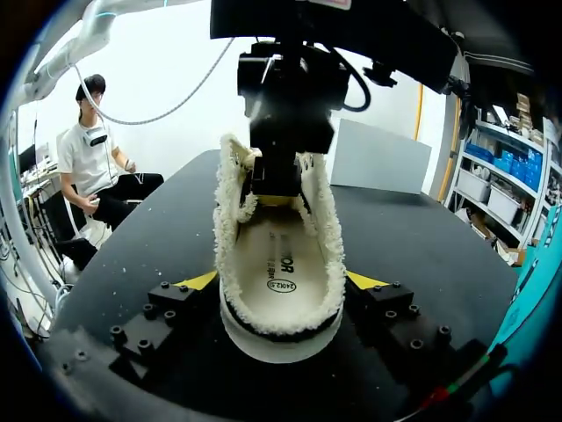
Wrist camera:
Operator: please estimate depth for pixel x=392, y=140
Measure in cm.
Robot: approx. 33.9 cm
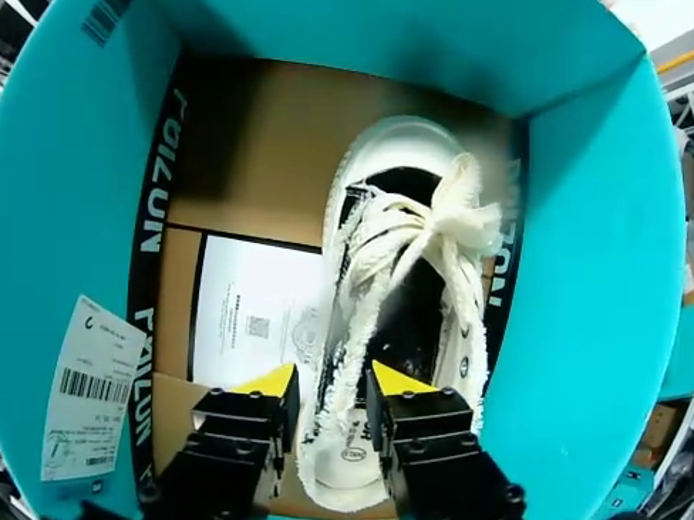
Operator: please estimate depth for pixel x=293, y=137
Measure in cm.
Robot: approx. 19.6 cm
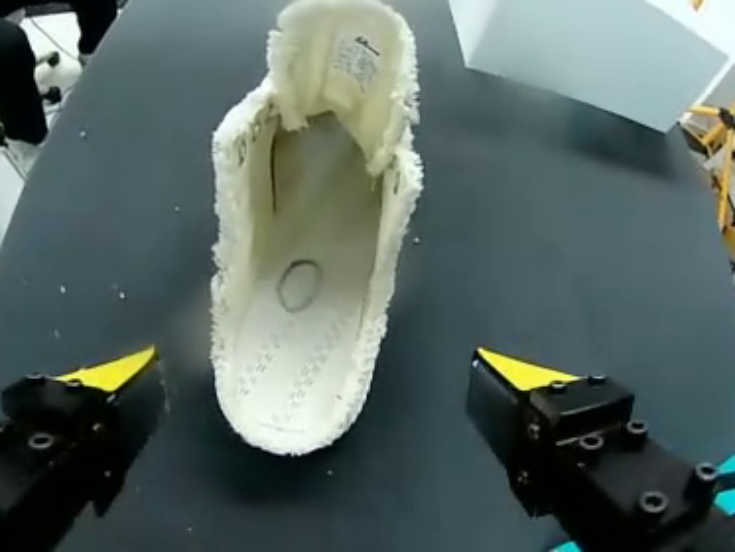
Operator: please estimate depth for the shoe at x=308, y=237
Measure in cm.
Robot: approx. 22.8 cm
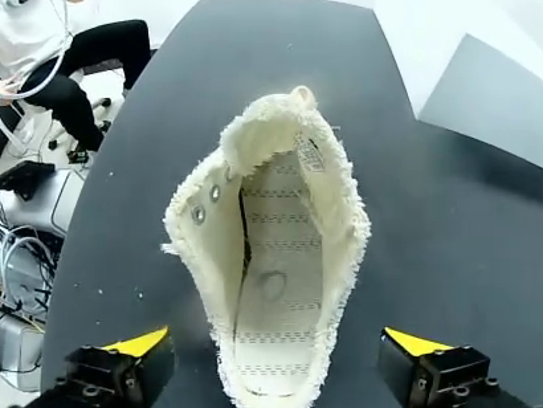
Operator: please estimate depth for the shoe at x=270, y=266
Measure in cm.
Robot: approx. 21.0 cm
